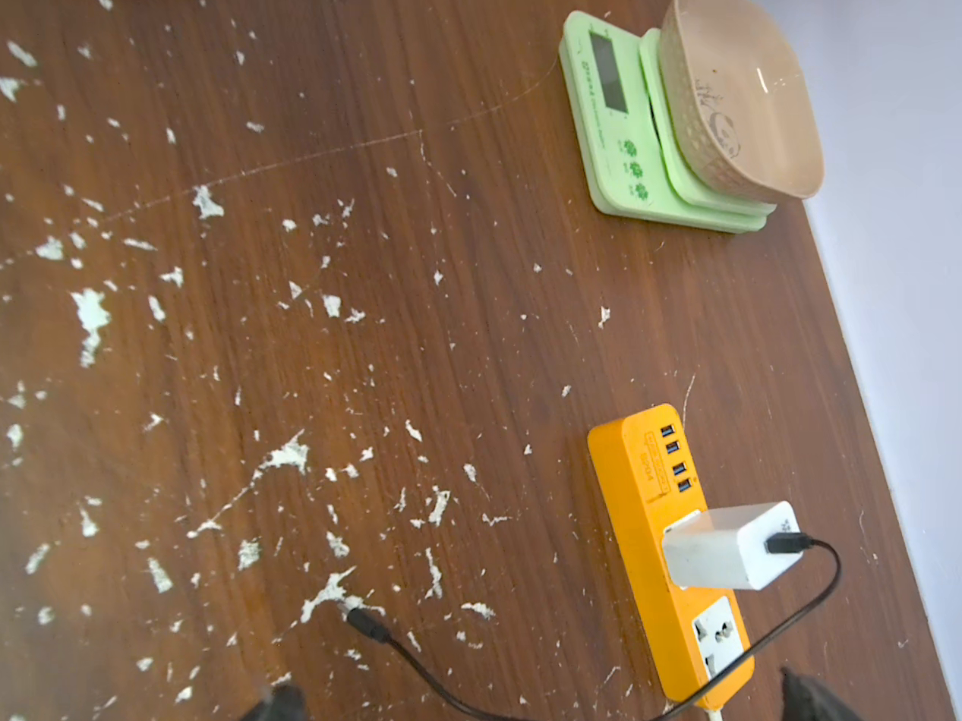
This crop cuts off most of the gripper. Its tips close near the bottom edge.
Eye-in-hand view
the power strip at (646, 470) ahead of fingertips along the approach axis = 19.0 cm
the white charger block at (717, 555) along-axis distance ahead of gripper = 14.1 cm
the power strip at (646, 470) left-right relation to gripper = right
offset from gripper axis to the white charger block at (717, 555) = 9.0 cm right and 7.9 cm down
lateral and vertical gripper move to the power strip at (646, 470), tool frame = 6.3 cm right and 6.3 cm down
